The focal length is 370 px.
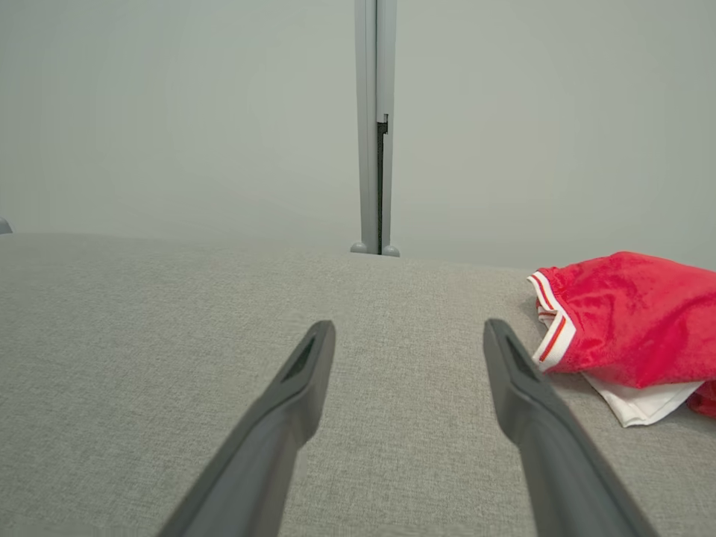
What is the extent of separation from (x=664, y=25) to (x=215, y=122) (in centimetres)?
82.2

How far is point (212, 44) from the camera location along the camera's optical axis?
74.2 centimetres

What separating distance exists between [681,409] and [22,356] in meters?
0.485

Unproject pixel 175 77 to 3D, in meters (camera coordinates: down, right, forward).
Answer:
(-0.371, -0.354, 0.787)

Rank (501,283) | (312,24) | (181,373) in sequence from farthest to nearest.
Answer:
(312,24) > (501,283) > (181,373)

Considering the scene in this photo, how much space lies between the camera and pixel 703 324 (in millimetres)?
218

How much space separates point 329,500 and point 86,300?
31.6 cm

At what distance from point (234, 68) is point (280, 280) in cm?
54.5

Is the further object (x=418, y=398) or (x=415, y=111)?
(x=415, y=111)

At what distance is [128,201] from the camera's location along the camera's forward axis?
94.0 cm

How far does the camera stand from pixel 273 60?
0.729 meters

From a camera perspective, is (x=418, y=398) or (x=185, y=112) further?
(x=185, y=112)

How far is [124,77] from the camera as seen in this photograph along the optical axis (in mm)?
811

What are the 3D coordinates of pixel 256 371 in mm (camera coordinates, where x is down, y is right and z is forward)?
(74, -73, 269)

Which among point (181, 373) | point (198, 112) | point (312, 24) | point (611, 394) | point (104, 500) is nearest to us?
point (104, 500)

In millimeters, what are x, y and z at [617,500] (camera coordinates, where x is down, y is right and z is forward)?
(37, 41, 51)

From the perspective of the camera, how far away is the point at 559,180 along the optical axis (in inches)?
26.88

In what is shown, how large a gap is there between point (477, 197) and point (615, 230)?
28.5 centimetres

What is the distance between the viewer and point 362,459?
203 millimetres

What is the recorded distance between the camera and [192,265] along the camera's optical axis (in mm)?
440

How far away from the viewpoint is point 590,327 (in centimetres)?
25.8

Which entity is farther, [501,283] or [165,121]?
[165,121]
